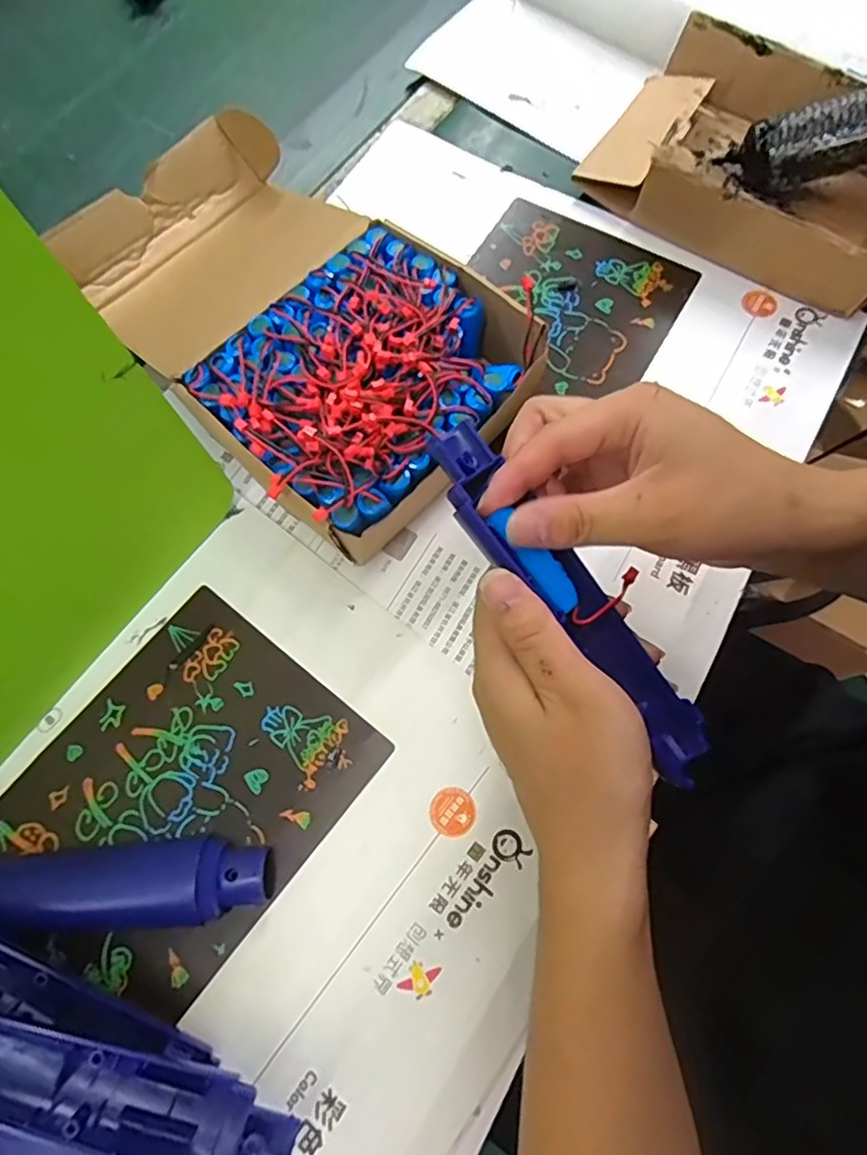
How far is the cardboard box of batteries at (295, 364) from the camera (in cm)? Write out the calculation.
Edges: (102, 197), (420, 515)
True size: about 27.6 cm
Size in the image = sqrt((420 - 102)^2 + (515 - 197)^2) = 450 px
Focal length: about 620 px
Distance from the camera = focal length * true size / size in the image = 620 * 27.6 / 450 = 38.0 cm
